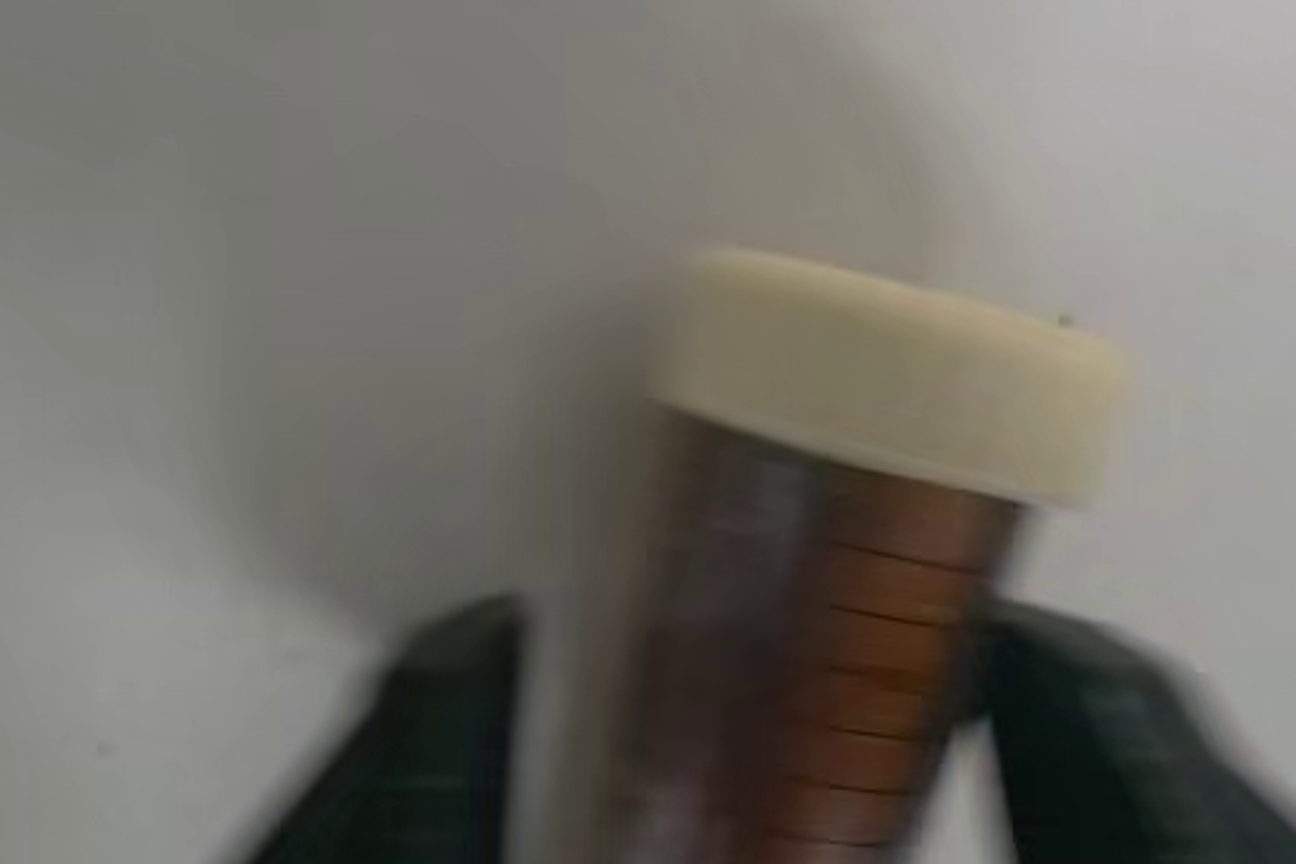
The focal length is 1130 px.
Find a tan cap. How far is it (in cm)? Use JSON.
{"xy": [894, 379], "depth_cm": 7.9}
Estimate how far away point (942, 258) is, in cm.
10.6
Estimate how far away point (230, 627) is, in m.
0.105
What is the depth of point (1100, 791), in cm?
7.9
